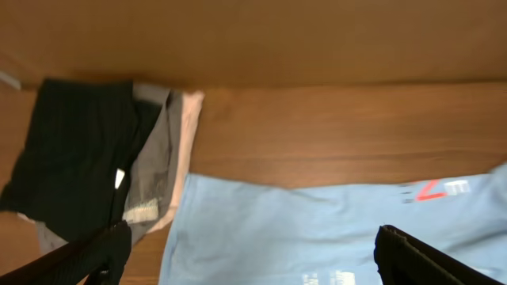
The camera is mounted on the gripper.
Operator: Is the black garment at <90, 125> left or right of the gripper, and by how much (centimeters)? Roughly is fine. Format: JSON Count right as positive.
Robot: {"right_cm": -25}
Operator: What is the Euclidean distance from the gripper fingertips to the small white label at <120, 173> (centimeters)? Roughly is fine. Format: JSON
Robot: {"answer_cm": 35}
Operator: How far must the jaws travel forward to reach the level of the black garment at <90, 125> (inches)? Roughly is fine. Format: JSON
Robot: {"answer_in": 11}
